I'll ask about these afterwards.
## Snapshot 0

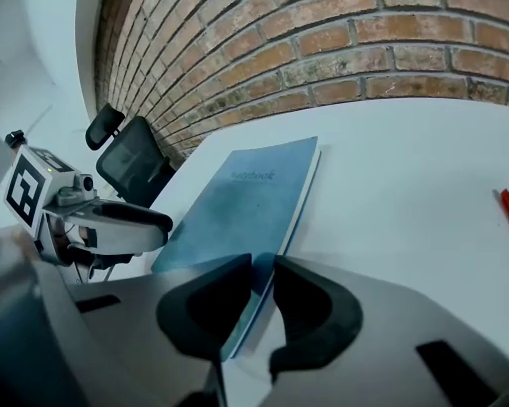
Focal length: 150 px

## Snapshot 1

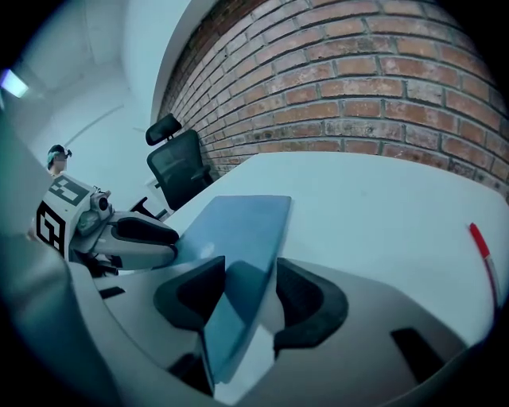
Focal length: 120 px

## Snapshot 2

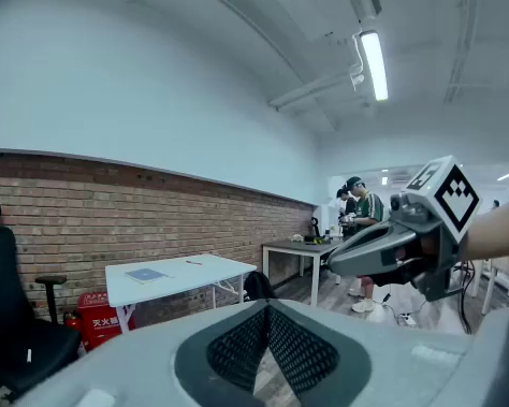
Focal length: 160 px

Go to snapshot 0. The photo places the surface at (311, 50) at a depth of 20.2 centimetres.
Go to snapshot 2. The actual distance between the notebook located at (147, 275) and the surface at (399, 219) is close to 100.7 centimetres.
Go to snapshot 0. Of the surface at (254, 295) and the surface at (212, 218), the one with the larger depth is the surface at (212, 218).
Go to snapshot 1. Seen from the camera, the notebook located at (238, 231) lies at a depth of 15.2 centimetres.
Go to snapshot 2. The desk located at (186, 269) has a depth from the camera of 92.2 centimetres.
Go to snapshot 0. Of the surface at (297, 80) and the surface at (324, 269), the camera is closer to the surface at (324, 269).
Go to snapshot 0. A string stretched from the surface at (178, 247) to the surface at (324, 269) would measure 15.4 centimetres.
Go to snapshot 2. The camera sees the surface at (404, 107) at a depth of 232.8 centimetres.
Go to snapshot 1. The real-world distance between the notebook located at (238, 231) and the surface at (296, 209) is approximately 8.3 centimetres.
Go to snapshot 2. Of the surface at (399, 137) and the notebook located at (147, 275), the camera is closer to the notebook located at (147, 275).
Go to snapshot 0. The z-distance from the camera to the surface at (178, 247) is 16.7 centimetres.
